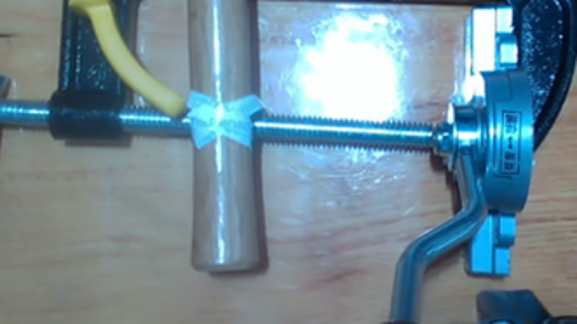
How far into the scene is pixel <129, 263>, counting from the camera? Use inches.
18.6 in
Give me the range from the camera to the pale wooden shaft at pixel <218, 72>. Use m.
0.425 m
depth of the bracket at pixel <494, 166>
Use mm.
366 mm
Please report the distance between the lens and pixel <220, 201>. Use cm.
42.1 cm
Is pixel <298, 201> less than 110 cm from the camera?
yep
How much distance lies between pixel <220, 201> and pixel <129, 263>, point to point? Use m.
0.085 m
